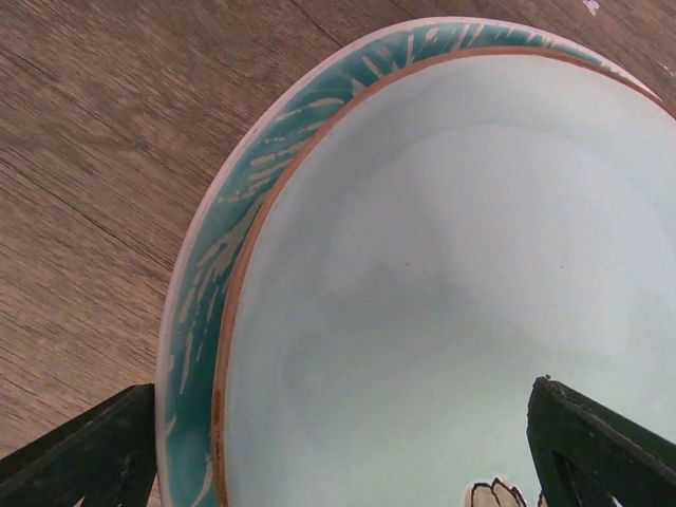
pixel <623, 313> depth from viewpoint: 0.151 m.
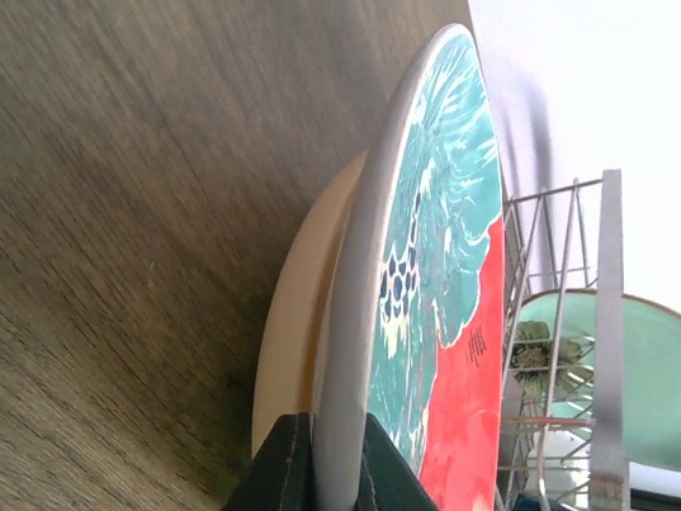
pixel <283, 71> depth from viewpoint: 0.201 m.
